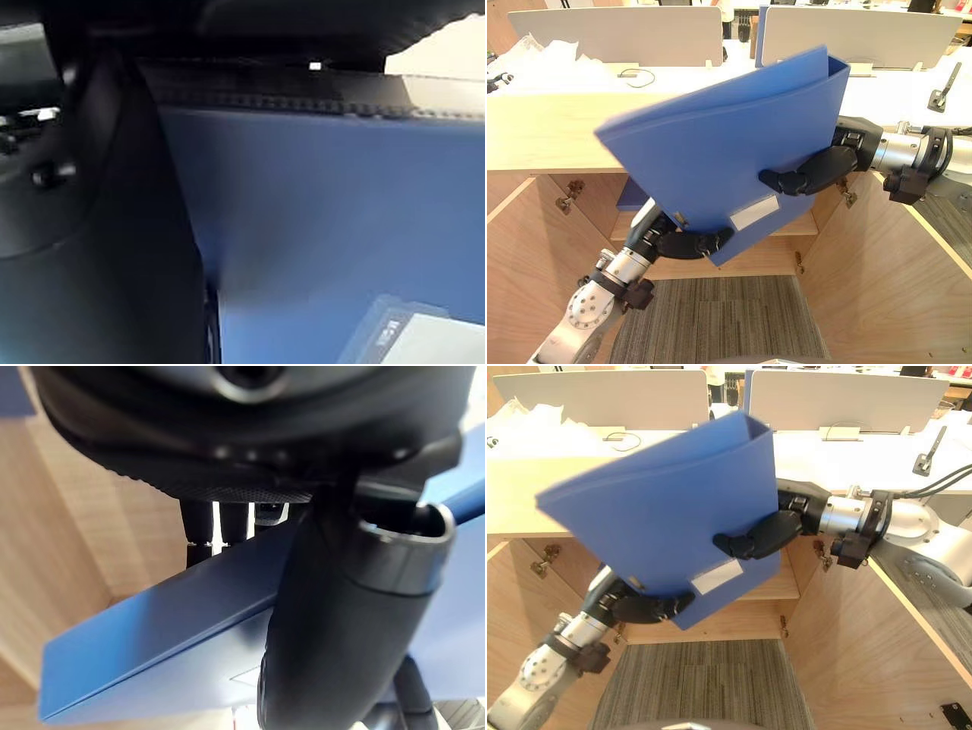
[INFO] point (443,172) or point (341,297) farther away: point (341,297)
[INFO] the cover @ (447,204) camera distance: 8.4 centimetres
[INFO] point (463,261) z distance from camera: 9.4 centimetres
